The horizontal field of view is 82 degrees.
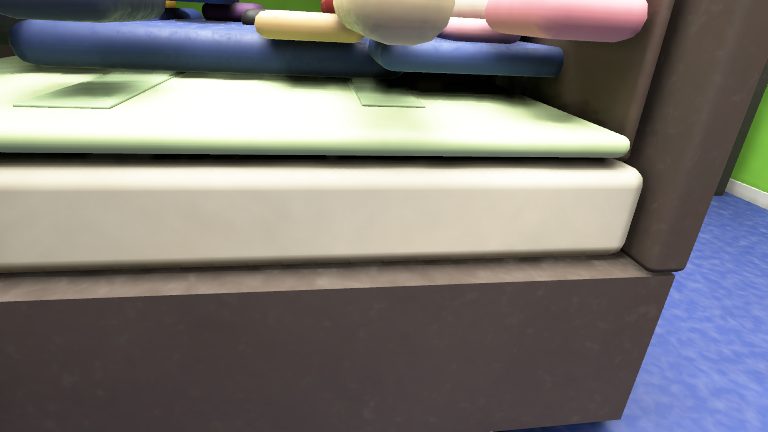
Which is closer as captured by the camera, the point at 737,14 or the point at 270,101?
the point at 737,14

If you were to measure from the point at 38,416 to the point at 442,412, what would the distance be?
86.0 centimetres

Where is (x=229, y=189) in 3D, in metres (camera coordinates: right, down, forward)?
(-0.290, -0.050, 0.830)

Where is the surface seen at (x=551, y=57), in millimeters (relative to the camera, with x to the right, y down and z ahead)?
(455, -431, 1204)

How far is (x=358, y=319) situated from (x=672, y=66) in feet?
2.72

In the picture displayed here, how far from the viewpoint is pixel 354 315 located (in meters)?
0.91

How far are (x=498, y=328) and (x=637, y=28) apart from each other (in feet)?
2.22

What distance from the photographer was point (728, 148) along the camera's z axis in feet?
2.87

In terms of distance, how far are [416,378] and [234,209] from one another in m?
0.55

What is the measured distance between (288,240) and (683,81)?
0.85 meters

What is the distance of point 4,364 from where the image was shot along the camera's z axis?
2.738 ft

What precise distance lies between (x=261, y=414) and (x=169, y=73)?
1028 mm

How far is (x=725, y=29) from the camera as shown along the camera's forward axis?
79.1 cm

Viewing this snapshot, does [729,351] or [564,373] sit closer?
[564,373]

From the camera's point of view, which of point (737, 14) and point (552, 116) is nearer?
point (737, 14)

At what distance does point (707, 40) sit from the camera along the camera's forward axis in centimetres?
82.7

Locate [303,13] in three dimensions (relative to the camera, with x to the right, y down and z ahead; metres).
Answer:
(-0.214, -0.539, 1.178)

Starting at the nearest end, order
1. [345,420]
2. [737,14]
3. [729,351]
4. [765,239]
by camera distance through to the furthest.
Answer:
[737,14], [345,420], [729,351], [765,239]

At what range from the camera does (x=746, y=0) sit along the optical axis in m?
0.76

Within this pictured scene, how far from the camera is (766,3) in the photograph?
76.1cm

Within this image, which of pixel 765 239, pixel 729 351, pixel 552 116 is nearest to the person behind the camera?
pixel 552 116

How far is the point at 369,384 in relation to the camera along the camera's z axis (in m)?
0.99

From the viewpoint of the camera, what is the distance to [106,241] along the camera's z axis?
0.84 m
